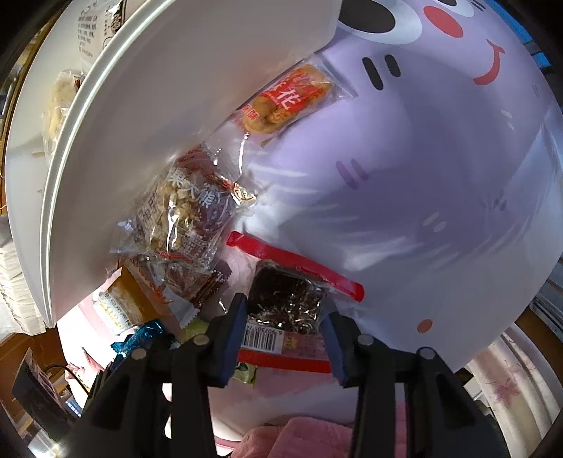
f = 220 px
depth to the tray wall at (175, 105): 107mm
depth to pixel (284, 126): 103mm
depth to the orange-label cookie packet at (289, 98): 96mm
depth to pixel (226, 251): 130mm
